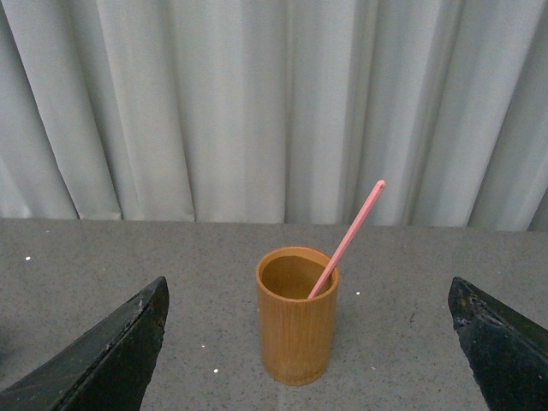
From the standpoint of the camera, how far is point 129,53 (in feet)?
1.592

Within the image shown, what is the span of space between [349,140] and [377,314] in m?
0.289

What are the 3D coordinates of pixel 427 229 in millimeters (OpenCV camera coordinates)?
(286, 38, 635)

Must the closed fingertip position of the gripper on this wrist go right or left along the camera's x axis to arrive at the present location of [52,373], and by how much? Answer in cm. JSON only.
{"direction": "left", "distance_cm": 5.0}

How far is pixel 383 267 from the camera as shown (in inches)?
21.29

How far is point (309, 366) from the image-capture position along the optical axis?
1.174 ft

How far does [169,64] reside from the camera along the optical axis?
1.696 ft

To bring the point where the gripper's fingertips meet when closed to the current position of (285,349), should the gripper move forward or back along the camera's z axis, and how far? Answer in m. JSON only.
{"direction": "forward", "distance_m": 0.240}

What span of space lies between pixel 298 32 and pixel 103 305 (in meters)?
0.492

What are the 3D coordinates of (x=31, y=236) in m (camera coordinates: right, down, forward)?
(-0.435, 0.049, 0.603)

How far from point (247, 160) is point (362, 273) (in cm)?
26.1

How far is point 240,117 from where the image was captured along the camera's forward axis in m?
0.539

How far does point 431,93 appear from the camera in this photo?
1.809 ft

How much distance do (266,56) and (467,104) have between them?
13.53 inches

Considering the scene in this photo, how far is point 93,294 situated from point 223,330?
20.5 centimetres

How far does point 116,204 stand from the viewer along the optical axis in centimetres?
64.4

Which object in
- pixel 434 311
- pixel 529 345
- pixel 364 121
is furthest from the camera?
pixel 364 121

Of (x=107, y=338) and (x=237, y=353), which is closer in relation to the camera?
(x=107, y=338)

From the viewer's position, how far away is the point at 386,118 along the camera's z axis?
23.16 inches

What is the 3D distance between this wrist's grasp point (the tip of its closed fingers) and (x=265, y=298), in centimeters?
22.8

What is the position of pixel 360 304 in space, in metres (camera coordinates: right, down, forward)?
(0.118, 0.132, 0.471)

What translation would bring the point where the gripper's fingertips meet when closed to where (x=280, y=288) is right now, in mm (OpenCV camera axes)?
(-1, 67, 284)

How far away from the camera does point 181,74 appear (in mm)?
541

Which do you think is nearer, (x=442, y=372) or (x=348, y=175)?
(x=442, y=372)

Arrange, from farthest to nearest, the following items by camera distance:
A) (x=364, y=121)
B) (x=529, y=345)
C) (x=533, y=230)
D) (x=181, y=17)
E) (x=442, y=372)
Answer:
1. (x=533, y=230)
2. (x=364, y=121)
3. (x=181, y=17)
4. (x=442, y=372)
5. (x=529, y=345)

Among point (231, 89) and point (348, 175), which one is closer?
point (231, 89)

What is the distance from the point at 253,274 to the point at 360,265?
6.74 inches
